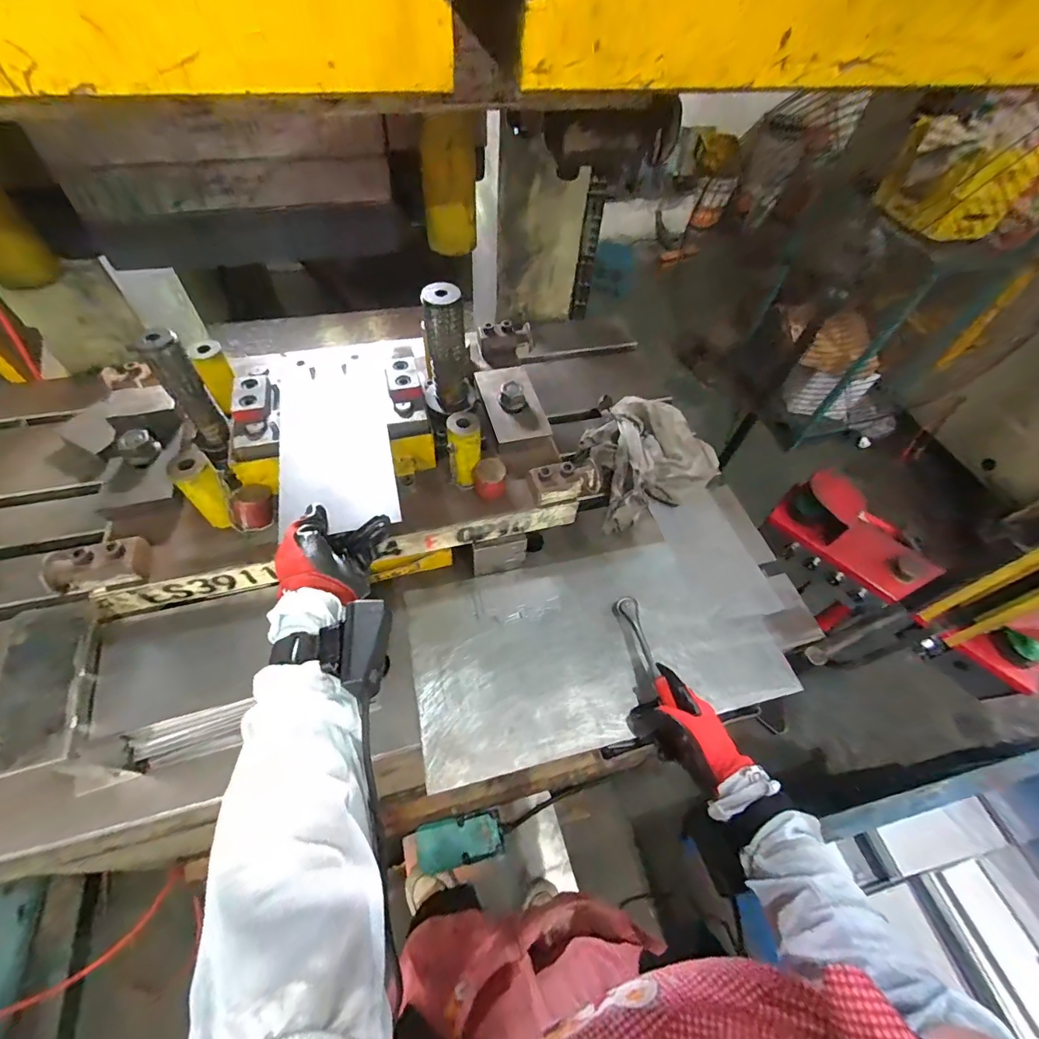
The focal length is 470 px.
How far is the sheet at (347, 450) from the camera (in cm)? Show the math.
Endpoints: (337, 366), (337, 531)
Physical span ≈ 19.3 cm
Span in pixels = 531 - 366 = 165 px
Distance = focal length · physical span / span in pixels = 470 · 19.3 / 165 = 55.0 cm
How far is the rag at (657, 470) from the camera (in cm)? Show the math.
Endpoints: (604, 522), (719, 467)
Physical span ≈ 21.7 cm
Span in pixels = √((719 - 604)² + (522 - 467)²) = 127 px
Distance = focal length · physical span / span in pixels = 470 · 21.7 / 127 = 80.3 cm
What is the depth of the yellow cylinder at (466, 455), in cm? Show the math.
Endpoints: (463, 411), (466, 489)
Physical span ≈ 9.9 cm
Span in pixels = √((466 - 463)² + (489 - 411)²) = 78 px
Distance = focal length · physical span / span in pixels = 470 · 9.9 / 78 = 59.7 cm
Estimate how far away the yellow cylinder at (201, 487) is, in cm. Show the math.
Endpoints: (177, 455), (233, 526)
Physical span ≈ 10.4 cm
Span in pixels = √((233 - 177)² + (526 - 455)²) = 90 px
Distance = focal length · physical span / span in pixels = 470 · 10.4 / 90 = 54.3 cm
